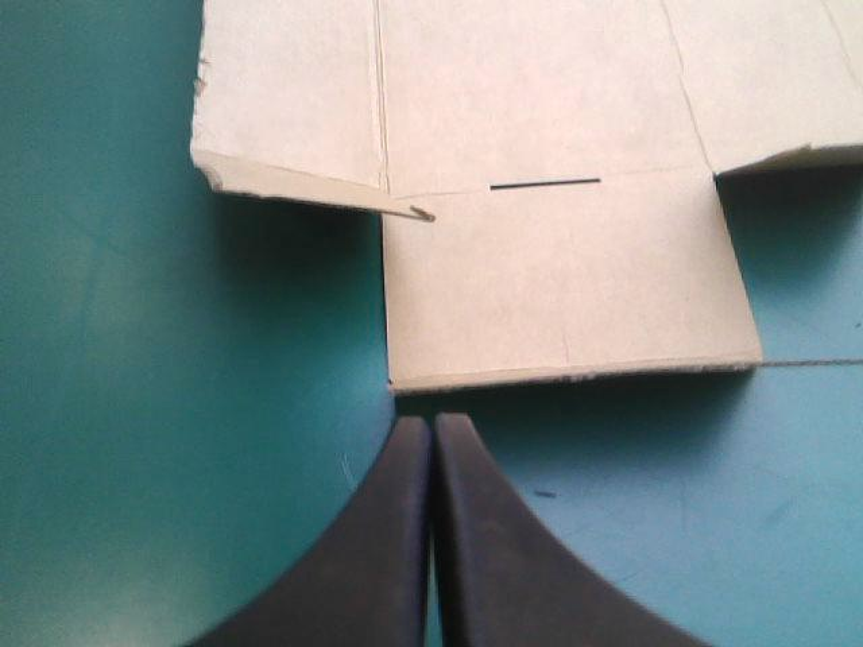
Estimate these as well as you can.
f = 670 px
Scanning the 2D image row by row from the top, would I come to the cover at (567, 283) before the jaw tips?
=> Yes.
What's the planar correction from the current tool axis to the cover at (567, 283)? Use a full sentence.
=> Aligning the claw with the cover at (567, 283) in the tool frame takes 2.8in right and 1.8in down.
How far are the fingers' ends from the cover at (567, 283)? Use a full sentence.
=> The distance separating the cover at (567, 283) from the fingertips is 9.2in.
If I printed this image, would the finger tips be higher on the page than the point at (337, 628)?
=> Yes.
